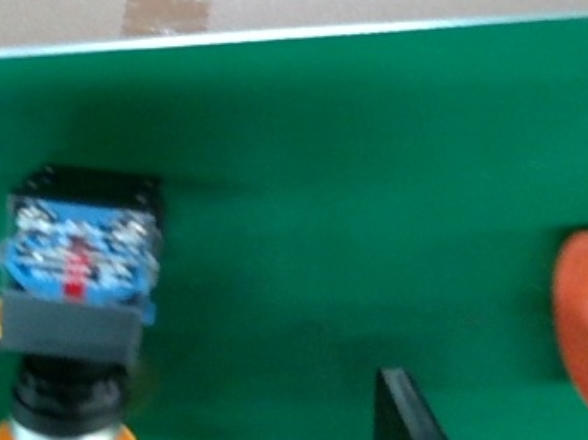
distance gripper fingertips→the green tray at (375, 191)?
2.7 inches.
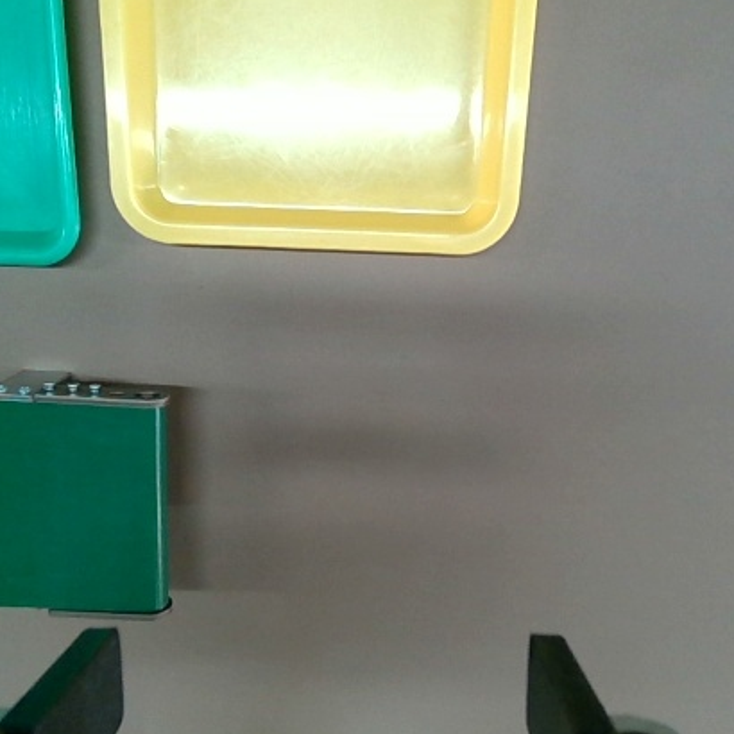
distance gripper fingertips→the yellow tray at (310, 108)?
15.4 inches.
